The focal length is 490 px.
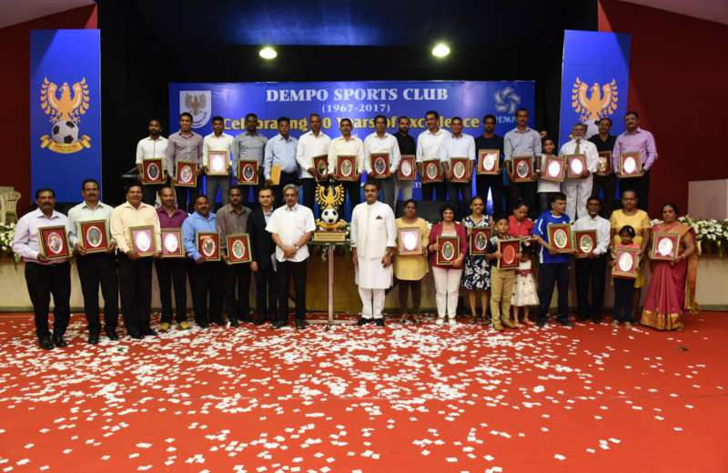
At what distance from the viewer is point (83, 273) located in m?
5.17

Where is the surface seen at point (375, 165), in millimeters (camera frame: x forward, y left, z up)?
(6672, -154, 964)

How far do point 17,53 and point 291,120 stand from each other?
5.00m

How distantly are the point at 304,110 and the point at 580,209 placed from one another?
18.3 ft

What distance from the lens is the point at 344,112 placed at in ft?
32.3

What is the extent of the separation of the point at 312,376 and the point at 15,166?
8.08 meters

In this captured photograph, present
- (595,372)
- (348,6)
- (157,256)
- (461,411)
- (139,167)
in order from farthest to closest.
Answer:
(348,6) → (139,167) → (157,256) → (595,372) → (461,411)

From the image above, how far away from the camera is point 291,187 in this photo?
5.64 meters

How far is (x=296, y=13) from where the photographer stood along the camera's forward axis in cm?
928

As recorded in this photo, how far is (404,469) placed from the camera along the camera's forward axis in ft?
8.31

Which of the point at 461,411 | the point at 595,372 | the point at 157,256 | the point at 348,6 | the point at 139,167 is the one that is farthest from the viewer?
the point at 348,6

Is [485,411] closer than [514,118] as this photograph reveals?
Yes

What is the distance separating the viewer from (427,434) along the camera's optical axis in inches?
115

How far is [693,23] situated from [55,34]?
1067 centimetres

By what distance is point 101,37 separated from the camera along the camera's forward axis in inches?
337

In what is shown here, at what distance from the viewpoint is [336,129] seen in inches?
388

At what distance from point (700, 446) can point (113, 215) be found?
536 centimetres

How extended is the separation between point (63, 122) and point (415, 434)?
714 cm

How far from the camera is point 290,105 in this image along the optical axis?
32.3 ft

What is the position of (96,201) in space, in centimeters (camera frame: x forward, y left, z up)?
(518, 281, 37)

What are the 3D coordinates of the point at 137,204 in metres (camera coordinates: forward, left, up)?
(5.34, 2.44, 0.35)

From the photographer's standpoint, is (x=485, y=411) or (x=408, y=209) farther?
(x=408, y=209)

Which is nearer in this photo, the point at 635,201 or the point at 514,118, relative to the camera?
the point at 635,201
